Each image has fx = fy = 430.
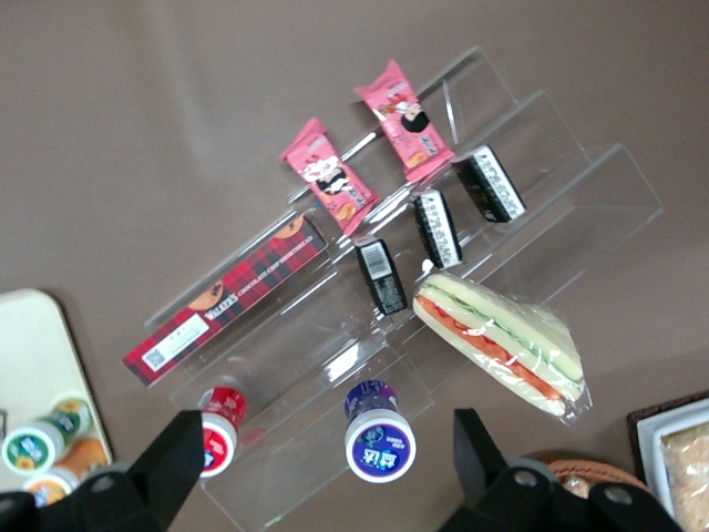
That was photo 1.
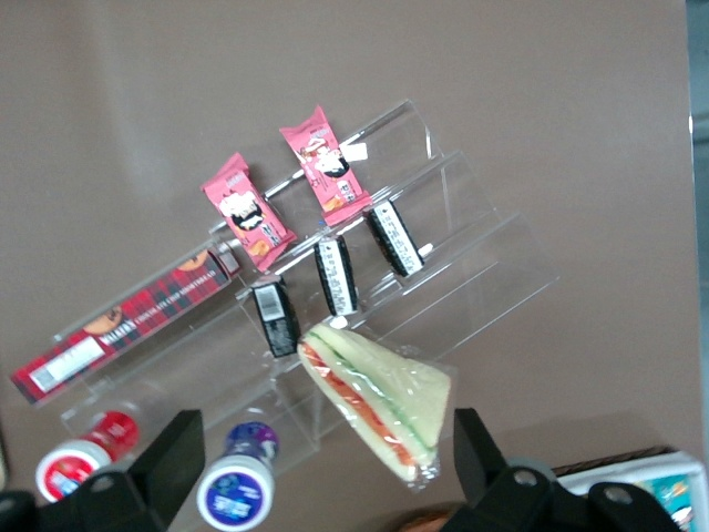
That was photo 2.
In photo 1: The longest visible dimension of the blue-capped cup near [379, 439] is 9.2 centimetres.
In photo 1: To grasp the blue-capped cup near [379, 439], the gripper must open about 5.1 centimetres.
